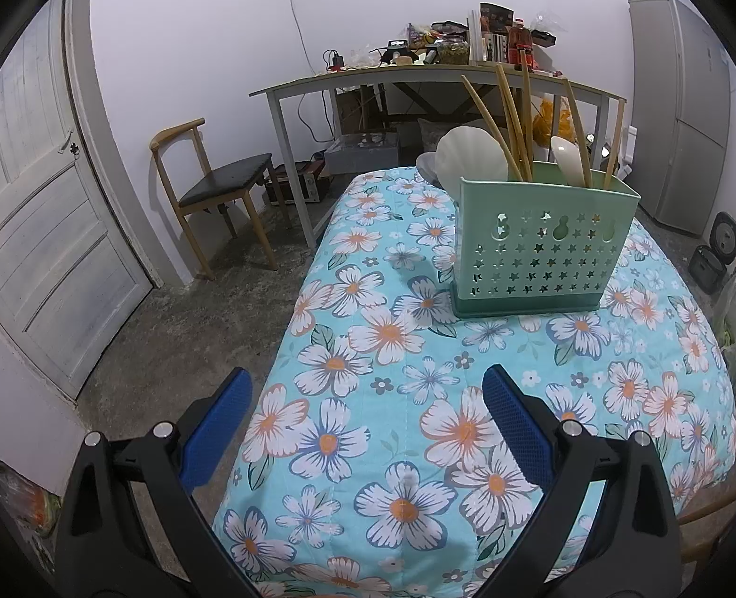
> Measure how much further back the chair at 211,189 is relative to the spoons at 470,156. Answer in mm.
About 729 mm.
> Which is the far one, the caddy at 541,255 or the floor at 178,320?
The floor.
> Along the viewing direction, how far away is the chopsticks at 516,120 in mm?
About 203 mm.
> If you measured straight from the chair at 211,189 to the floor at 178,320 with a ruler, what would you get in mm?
About 570 mm.
